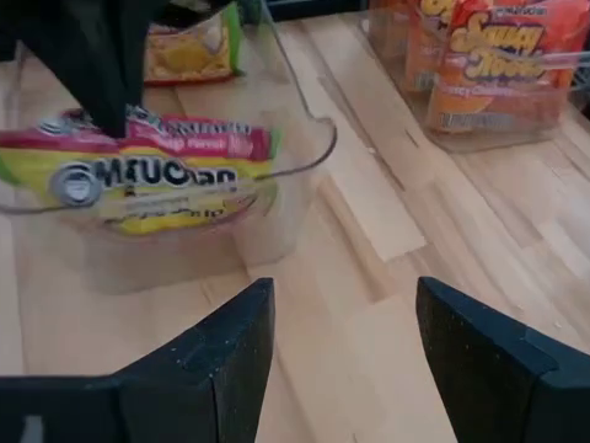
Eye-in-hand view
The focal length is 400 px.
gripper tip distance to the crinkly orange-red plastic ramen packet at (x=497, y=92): 30.5cm
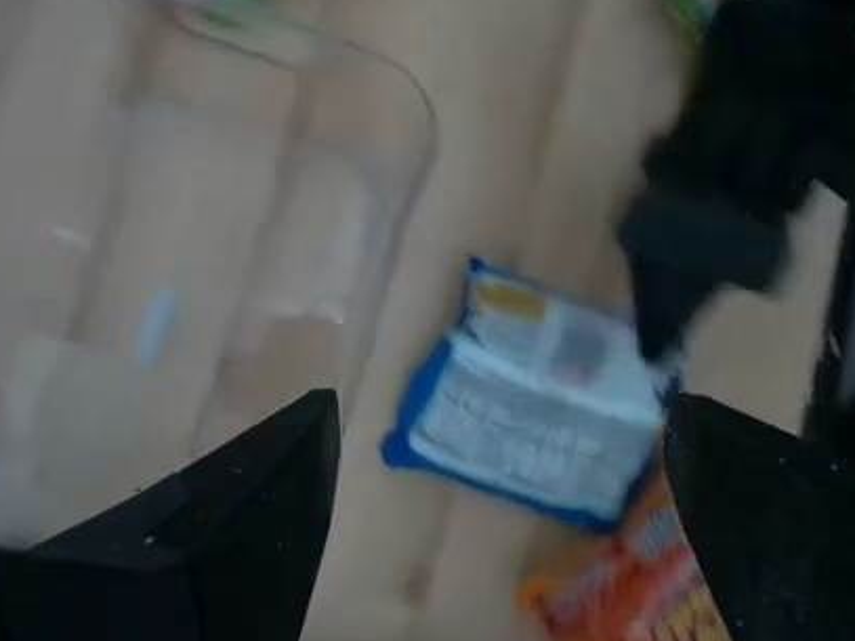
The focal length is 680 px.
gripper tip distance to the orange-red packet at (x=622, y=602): 28.4cm
